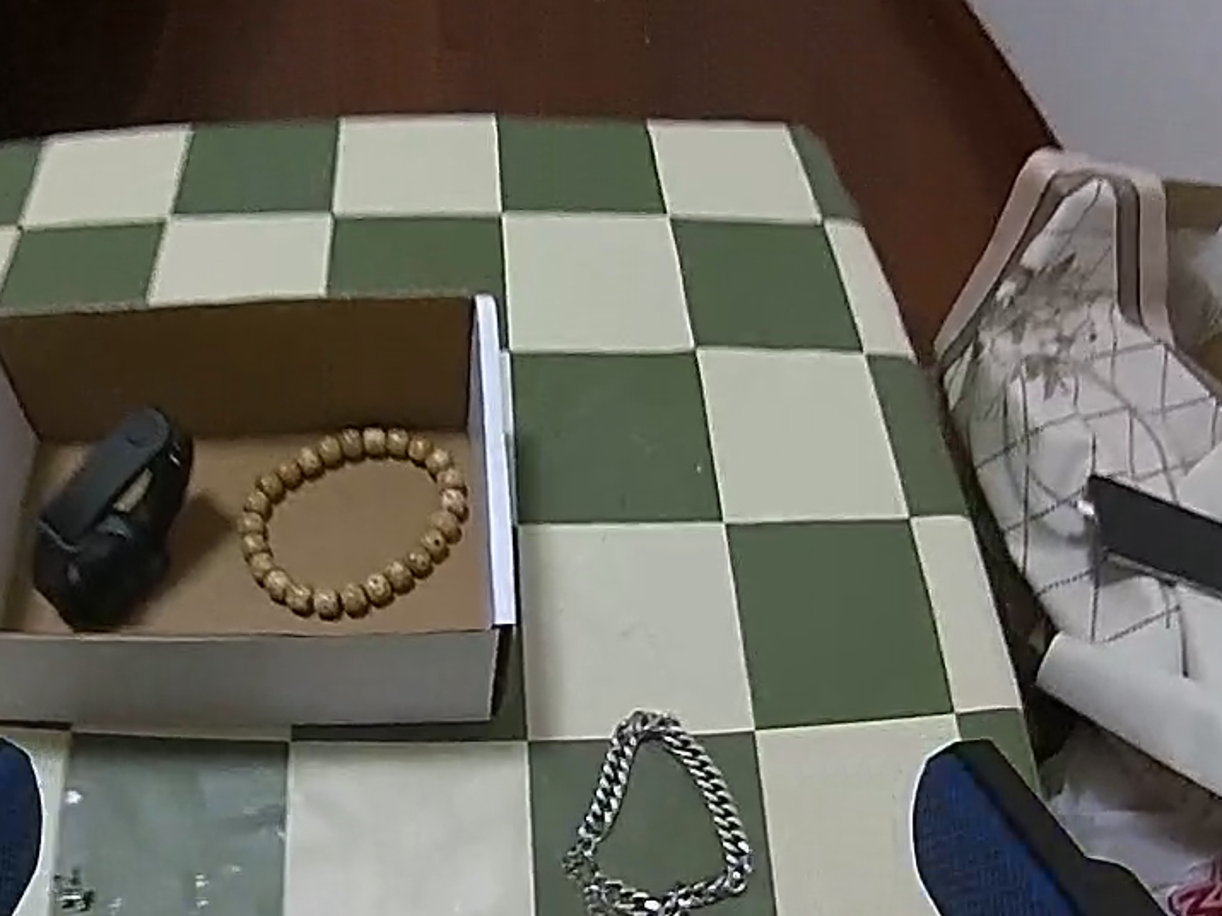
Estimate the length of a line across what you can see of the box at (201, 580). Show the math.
Physical size ≈ 13.3 cm
Edge pixels: (191, 307), (207, 729)
Apparent size = √((207 − 191)² + (729 − 307)²) = 422 px
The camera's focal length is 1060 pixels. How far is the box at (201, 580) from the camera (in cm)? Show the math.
Distance from the camera = focal length × physical size ÷ apparent size = 1060 × 13.3 ÷ 422 = 33.4 cm
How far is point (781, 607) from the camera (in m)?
0.34
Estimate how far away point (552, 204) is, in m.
0.45
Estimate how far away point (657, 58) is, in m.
1.24
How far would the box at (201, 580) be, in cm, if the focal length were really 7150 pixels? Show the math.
Distance from the camera = focal length × physical size ÷ apparent size = 7150 × 13.3 ÷ 422 = 225.3 cm
